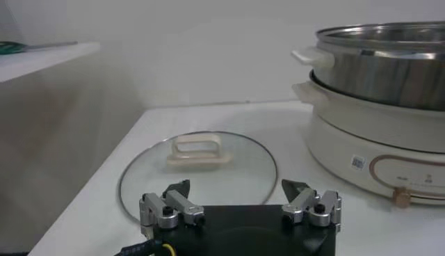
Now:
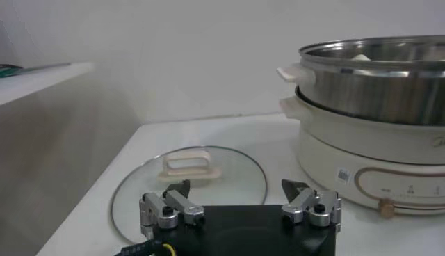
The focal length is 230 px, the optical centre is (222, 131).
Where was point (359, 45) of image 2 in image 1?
[379, 30]
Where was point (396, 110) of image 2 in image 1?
[421, 95]
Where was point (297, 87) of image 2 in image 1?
[312, 72]
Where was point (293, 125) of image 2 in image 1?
[304, 113]
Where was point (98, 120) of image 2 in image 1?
[104, 103]
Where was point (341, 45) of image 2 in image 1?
[360, 30]
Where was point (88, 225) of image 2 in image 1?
[96, 205]
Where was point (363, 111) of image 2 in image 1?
[385, 96]
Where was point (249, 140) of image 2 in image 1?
[258, 127]
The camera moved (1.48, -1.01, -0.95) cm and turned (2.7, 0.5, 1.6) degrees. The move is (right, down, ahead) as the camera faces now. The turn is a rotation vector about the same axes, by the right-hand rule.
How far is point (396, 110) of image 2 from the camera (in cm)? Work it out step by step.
Match in image 1: (421, 95)
Lens distortion: small
Corrected for the turn = (421, 95) rotated by (-2.7, -0.5, -1.6) degrees = (415, 101)
Parallax in x = 415 - 396 = 19 px
Pixels from centre = 415 - 222 = 193 px
Depth = (focal length · move right - pixels from centre · move ahead) / parallax = (230 · 1.48 - 193 · (-0.95)) / 19 = (340.4 - (-183.35)) / 19 = 523.75 / 19 = 27.6 cm
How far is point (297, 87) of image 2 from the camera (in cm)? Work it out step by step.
Match in image 1: (312, 72)
Lens distortion: small
Corrected for the turn = (312, 72) rotated by (-2.7, -0.5, -1.6) degrees = (307, 81)
Parallax in x = 307 - 297 = 10 px
Pixels from centre = 307 - 222 = 85 px
Depth = (focal length · move right - pixels from centre · move ahead) / parallax = (230 · 1.48 - 85 · (-0.95)) / 10 = (340.4 - (-80.75)) / 10 = 421.15 / 10 = 42.1 cm
